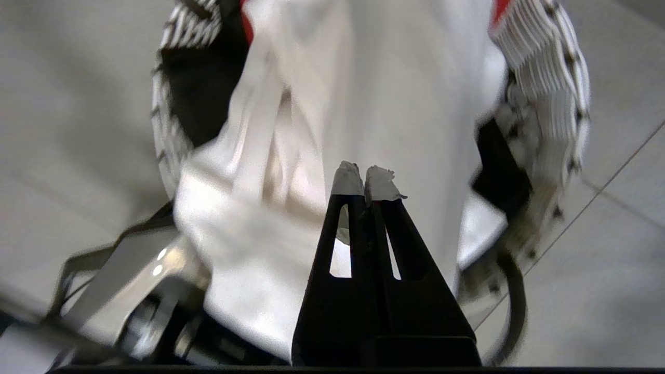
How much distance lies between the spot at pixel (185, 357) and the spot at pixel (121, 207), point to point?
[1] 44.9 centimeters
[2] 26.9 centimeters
1
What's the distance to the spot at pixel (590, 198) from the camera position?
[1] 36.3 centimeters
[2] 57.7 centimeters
2
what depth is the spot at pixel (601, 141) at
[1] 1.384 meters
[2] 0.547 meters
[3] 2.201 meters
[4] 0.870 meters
2
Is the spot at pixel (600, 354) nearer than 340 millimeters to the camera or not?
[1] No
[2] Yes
1
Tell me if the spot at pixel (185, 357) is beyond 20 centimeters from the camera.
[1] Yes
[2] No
1
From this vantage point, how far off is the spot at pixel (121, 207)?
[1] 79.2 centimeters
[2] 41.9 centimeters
1
